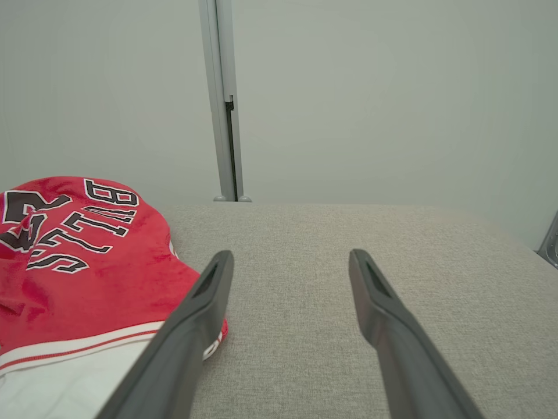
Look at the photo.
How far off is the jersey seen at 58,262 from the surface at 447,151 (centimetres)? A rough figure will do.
Approx. 86 centimetres
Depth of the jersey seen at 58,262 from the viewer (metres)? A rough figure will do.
Approx. 0.26 metres
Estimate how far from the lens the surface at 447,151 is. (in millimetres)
Approx. 772 millimetres
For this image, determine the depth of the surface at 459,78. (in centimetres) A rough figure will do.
Approx. 70 centimetres
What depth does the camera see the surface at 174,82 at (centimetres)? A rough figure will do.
Approx. 73 centimetres
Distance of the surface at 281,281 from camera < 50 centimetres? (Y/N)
Y
